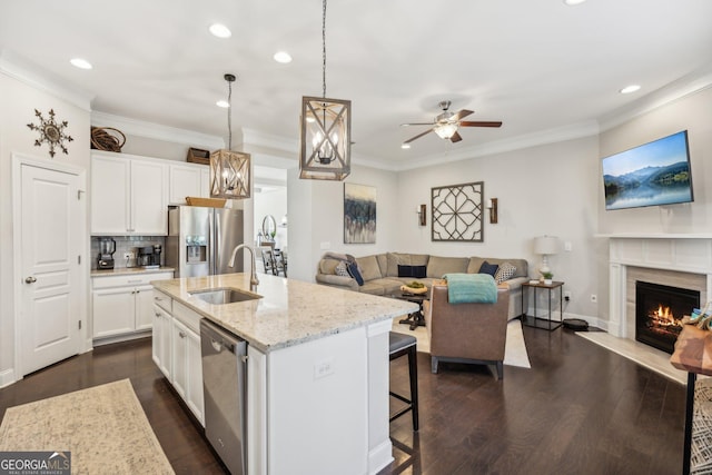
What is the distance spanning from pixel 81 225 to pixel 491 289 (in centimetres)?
444

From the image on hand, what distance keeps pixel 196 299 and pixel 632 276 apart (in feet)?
16.2

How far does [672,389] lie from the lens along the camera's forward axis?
281 centimetres

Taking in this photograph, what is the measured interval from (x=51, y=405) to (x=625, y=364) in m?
5.21

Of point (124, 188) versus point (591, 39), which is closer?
point (591, 39)

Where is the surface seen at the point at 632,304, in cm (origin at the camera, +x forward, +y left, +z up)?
(409, -347, -84)

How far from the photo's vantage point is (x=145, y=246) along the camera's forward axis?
462cm

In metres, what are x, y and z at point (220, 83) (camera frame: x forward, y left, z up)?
(3.36, 1.39, 1.58)

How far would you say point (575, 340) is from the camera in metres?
4.12

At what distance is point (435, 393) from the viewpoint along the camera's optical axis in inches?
111

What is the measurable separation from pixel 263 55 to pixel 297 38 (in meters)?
0.41

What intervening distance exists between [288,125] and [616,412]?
466 centimetres

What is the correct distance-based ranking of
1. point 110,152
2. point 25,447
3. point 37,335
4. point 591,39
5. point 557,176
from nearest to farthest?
point 25,447
point 591,39
point 37,335
point 110,152
point 557,176

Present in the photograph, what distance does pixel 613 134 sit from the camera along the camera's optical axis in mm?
4355

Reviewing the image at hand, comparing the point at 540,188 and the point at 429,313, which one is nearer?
the point at 429,313

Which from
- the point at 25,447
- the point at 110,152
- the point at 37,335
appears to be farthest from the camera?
the point at 110,152

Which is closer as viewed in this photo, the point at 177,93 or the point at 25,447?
the point at 25,447

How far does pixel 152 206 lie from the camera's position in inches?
173

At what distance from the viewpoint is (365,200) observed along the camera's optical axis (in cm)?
661

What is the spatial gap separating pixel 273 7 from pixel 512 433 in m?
3.38

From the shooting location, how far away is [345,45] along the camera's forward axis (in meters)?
2.69

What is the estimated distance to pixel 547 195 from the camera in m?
5.13

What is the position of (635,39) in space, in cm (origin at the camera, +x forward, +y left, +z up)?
(266, -229, 162)
